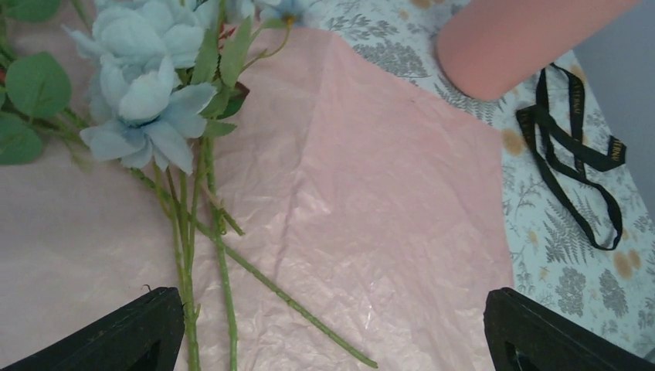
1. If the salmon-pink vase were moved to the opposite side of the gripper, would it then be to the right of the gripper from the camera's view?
no
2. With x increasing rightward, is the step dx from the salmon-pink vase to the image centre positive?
no
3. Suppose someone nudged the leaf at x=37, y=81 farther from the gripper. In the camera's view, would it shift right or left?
left
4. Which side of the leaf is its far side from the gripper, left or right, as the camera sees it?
left
